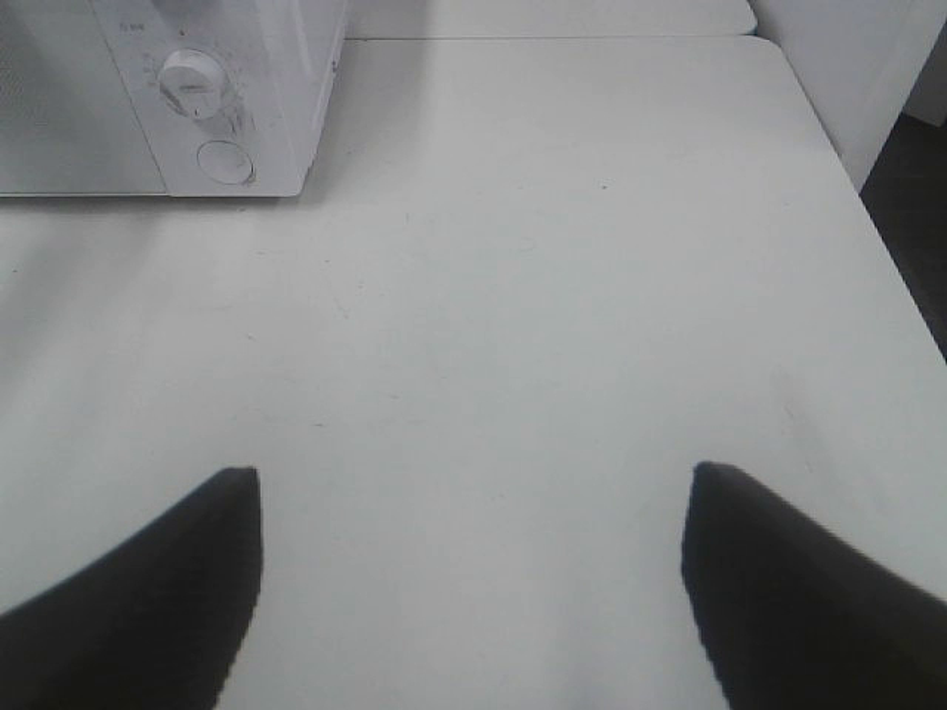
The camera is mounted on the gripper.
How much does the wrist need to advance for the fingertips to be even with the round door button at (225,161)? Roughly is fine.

40 centimeters

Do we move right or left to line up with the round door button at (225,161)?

left

